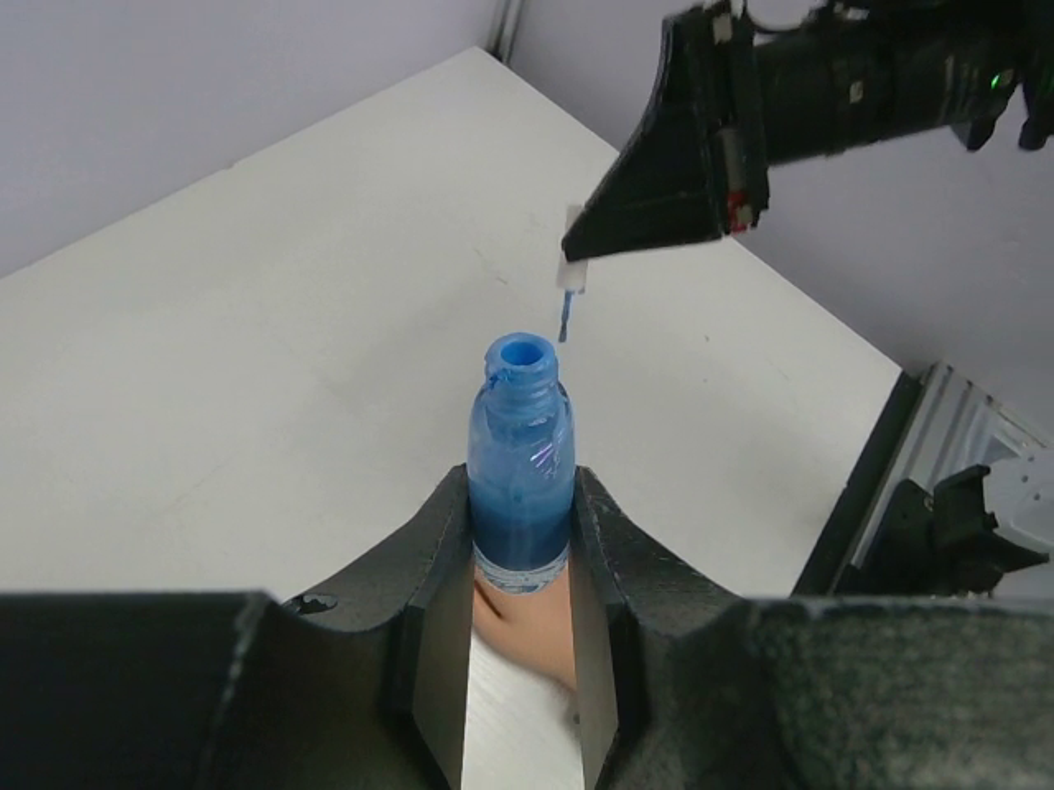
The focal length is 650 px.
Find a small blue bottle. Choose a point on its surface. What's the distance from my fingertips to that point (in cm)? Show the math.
Where the fingertips would meet: pixel (524, 479), depth ~ 14.9 cm
Small blue bottle: pixel (521, 427), depth ~ 10.8 cm
Ahead = object depth - fingertip depth = 10.8 - 14.9 = -4.1 cm
Right of the fingertips ~ 0.0 cm
Down from the fingertips ~ -1.3 cm
Straight-line distance = sqrt(ahead**2 + right**2 + down**2) = sqrt((-4.1)**2 + 0.0**2 + (-1.3)**2) = 4.3 cm
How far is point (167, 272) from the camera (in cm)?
58.0
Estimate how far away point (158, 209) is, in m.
0.608
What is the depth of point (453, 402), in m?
0.598
